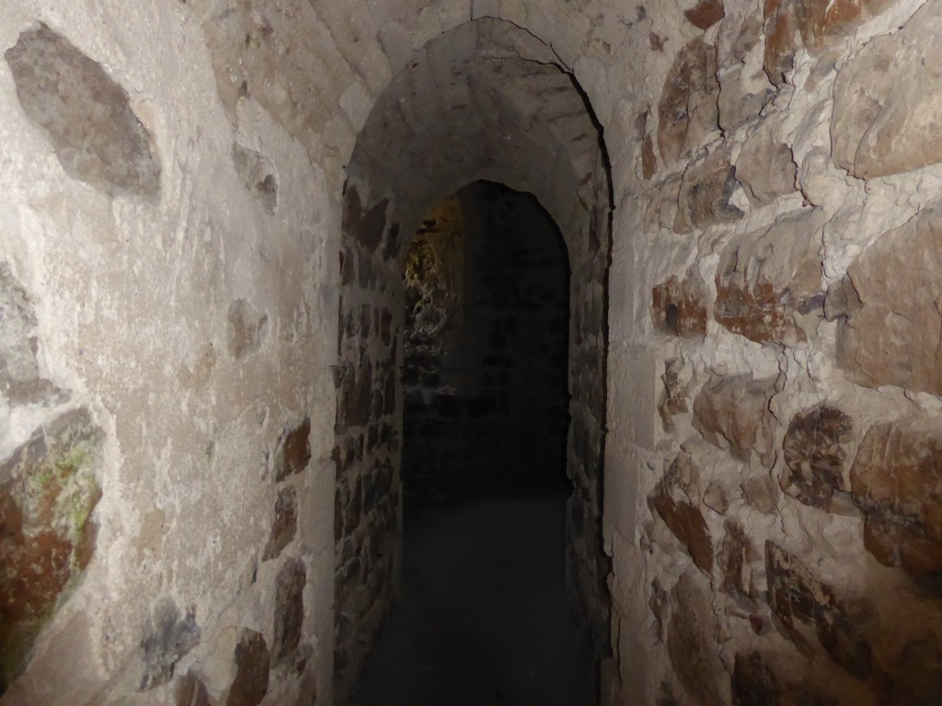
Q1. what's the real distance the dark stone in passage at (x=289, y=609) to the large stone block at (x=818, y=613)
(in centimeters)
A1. 104.3

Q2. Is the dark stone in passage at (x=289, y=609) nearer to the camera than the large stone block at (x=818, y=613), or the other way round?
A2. large stone block

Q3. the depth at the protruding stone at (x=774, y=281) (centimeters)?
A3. 123.6

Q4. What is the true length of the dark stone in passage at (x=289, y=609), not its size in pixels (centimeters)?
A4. 21.3

